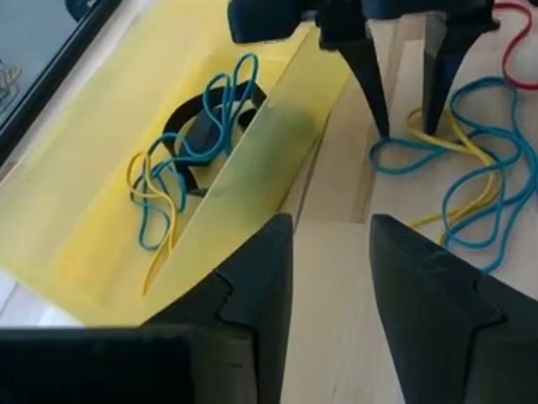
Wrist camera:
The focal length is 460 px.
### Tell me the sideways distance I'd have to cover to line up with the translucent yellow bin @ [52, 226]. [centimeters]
left by 20cm

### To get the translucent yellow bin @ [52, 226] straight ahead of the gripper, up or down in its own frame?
down

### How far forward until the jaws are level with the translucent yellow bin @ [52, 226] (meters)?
about 0.22m

